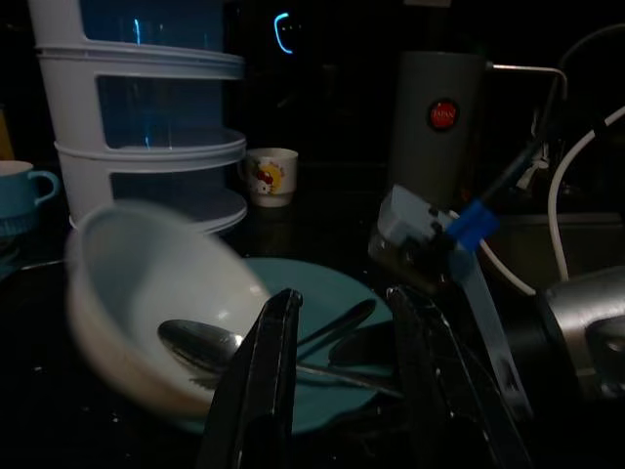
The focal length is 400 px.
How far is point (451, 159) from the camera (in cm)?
62.1
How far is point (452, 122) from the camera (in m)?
0.592
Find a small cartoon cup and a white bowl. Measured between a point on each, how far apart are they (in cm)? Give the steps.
Small cartoon cup: pixel (270, 166), depth ≈ 60.9 cm
White bowl: pixel (144, 271), depth ≈ 26.8 cm
Gap in the image plane ≈ 13.4 cm
Depth gap = 60.9 − 26.8 = 34.1 cm
Distance = √(gap in the image plane² + depth gap²) = √(13.4² + 34.1²) = 36.6 cm
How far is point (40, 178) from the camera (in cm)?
51.0
